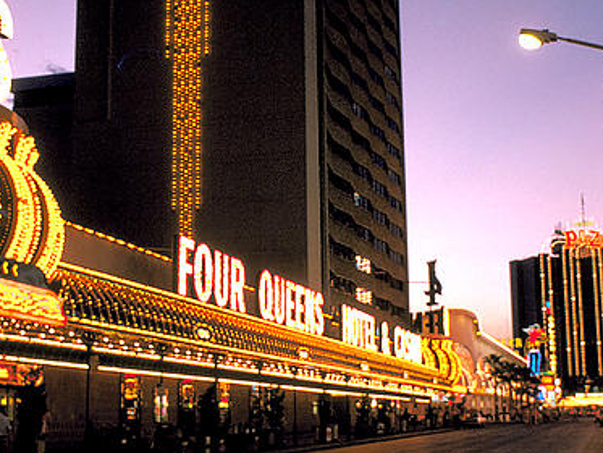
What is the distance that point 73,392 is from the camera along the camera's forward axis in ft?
114

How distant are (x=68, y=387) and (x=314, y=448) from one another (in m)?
17.3

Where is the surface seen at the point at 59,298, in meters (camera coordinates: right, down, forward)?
(-6.82, 2.02, 29.93)

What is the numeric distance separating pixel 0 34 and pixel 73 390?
11.9m

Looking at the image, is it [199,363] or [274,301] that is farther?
[274,301]

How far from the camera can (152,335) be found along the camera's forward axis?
3738 cm

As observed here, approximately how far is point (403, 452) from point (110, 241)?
51.1 ft

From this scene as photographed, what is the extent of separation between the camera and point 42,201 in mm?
29167

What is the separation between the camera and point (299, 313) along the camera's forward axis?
59294 millimetres

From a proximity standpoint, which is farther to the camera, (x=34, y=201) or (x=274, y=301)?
(x=274, y=301)

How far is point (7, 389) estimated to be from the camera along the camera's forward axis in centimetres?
3120

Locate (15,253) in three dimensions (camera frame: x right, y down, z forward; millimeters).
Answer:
(-7399, 693, 27418)

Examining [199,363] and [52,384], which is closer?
[52,384]

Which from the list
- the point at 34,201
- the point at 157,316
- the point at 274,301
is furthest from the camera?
the point at 274,301

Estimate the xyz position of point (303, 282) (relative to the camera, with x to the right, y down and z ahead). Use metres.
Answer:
(0.06, 4.06, 78.98)

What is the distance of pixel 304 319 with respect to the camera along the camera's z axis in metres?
60.1

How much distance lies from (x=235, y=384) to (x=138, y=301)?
1529 centimetres

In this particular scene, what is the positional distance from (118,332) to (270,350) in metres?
18.2

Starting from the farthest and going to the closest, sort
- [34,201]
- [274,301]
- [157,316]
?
[274,301] → [157,316] → [34,201]

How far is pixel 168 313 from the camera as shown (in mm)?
40211

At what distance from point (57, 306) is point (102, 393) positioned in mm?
8011

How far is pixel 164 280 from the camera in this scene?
4167 centimetres

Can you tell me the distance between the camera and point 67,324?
101 ft
